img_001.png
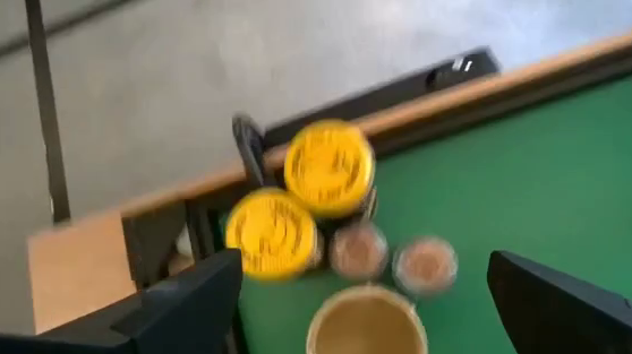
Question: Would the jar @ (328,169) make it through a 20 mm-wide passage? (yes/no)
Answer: no

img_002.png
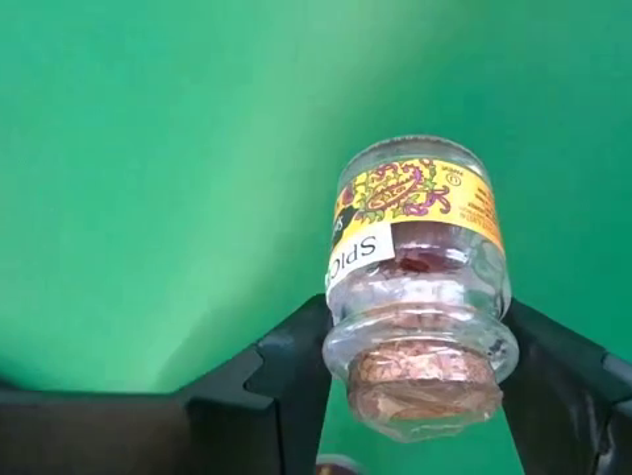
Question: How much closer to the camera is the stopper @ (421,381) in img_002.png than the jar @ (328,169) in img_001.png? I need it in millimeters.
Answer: 124 mm

